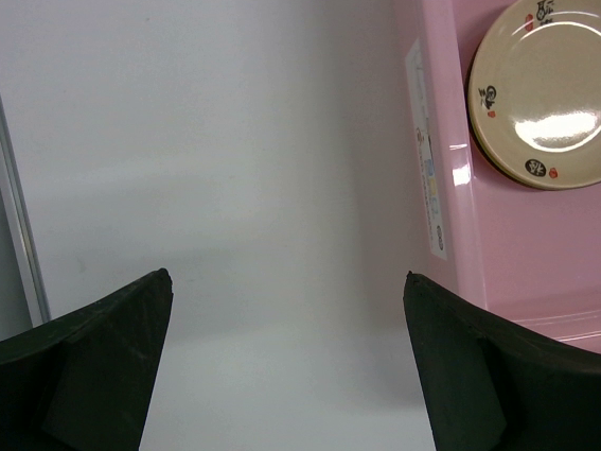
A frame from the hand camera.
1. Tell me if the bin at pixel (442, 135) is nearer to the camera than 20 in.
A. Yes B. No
A
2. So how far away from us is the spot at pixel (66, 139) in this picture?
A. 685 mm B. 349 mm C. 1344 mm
B
